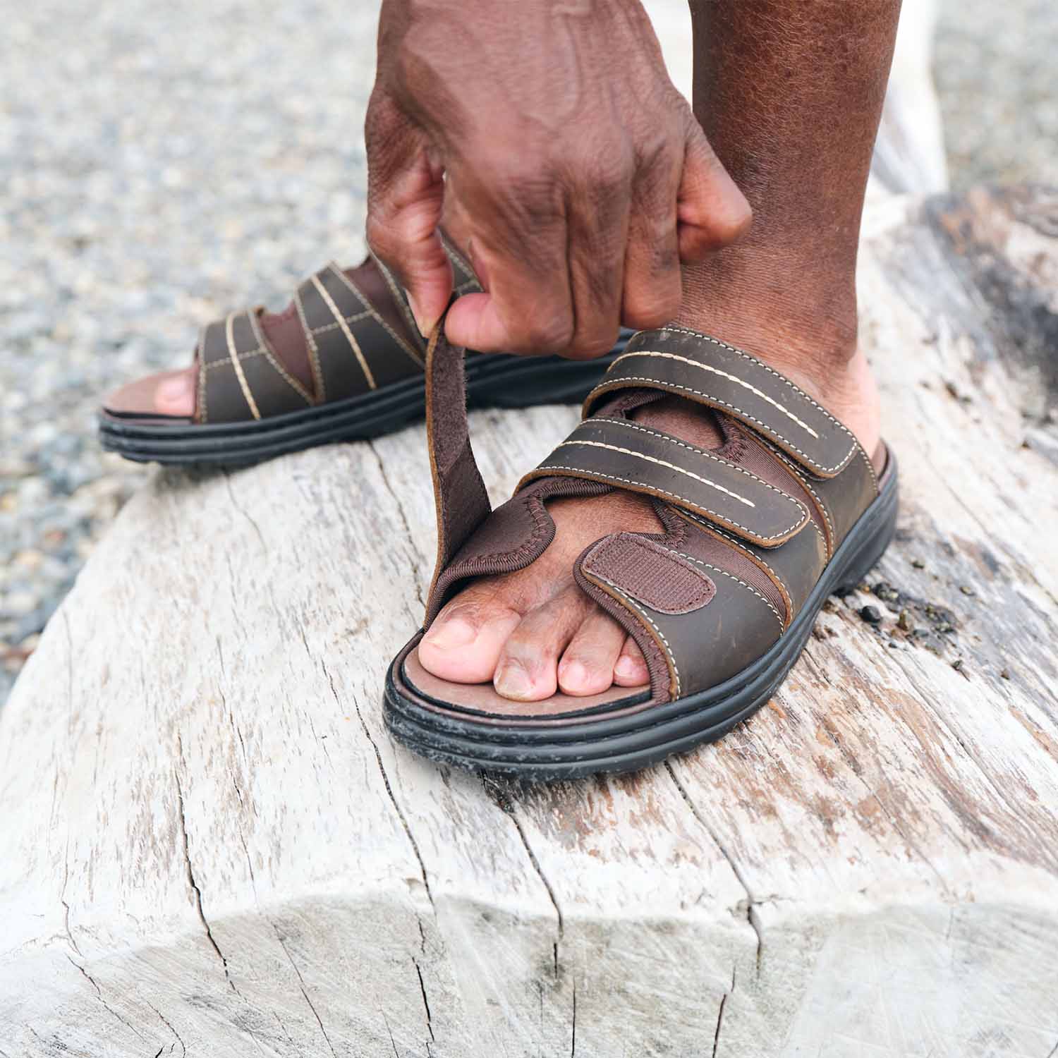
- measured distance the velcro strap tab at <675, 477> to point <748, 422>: 0.036m.
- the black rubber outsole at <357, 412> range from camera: 0.788m.
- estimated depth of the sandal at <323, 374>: 0.777m.
